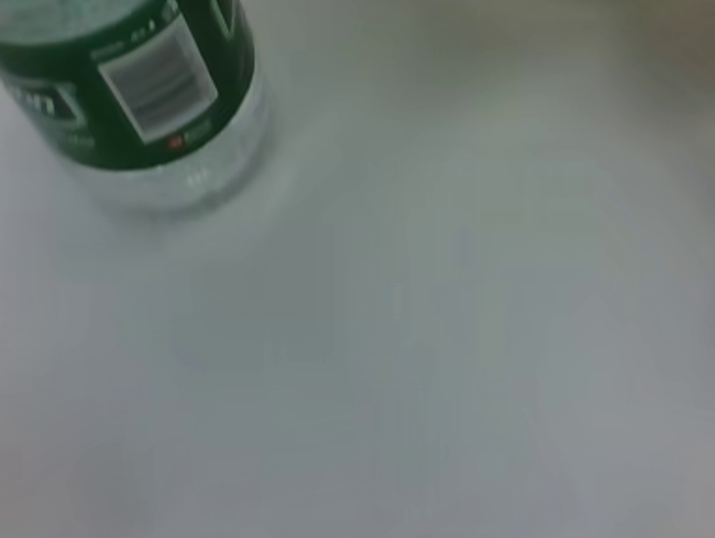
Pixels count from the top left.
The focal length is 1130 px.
1. Tell me the distance between the camera and pixel (289, 220).
~0.296 m.
2. Check whether pixel (163, 113) lies at a greater depth than pixel (543, 111).
No.
3. Is the gap between the camera and pixel (534, 164) smaller than 0.4 m?
Yes.
4. Range to pixel (489, 388)?
~0.270 m.
5. What's the range from the camera to pixel (358, 349)?
~0.279 m.
6. How far into the scene is pixel (367, 242), counting from the camera?
~0.291 m.
